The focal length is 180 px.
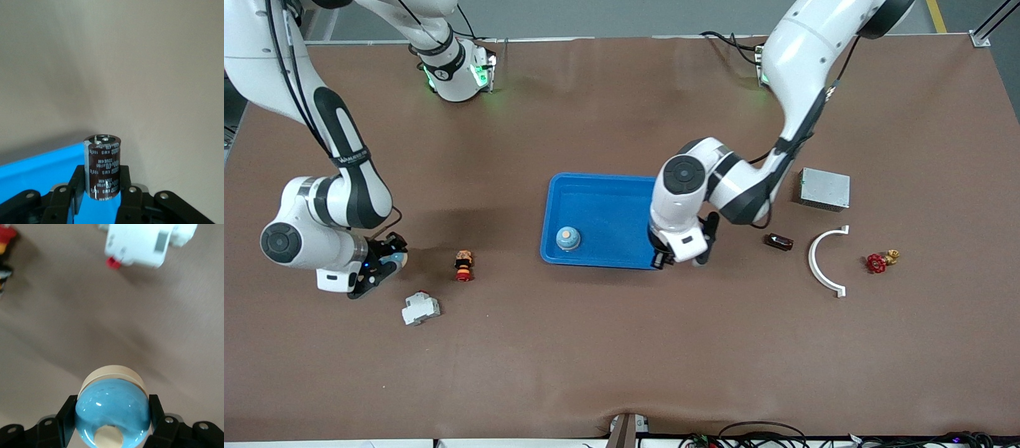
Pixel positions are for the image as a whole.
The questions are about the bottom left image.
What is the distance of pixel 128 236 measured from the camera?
0.128 metres

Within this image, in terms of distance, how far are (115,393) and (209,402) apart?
131 millimetres

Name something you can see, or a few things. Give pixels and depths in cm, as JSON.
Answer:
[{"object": "blue bell", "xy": [112, 408], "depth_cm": 12.1}]

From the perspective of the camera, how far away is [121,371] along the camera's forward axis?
143 mm

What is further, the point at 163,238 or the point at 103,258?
the point at 103,258

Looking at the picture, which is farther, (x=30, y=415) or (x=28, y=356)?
(x=30, y=415)

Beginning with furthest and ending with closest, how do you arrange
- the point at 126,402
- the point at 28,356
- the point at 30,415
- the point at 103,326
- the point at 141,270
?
the point at 30,415 → the point at 28,356 → the point at 103,326 → the point at 141,270 → the point at 126,402

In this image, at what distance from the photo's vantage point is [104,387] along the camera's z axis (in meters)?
0.129

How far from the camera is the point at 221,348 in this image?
173mm

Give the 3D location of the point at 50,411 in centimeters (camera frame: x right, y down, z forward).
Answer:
(-7.6, 9.6, 23.2)

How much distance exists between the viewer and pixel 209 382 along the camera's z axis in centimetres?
18.6

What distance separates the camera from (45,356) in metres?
0.209

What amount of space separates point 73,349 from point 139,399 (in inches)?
3.98

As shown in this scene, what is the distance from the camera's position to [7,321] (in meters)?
0.204

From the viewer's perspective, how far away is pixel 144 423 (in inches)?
4.90

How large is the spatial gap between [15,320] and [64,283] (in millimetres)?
69

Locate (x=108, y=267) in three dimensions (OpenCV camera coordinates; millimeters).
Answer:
(-3, -64, 170)

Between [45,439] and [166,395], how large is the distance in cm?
14.3
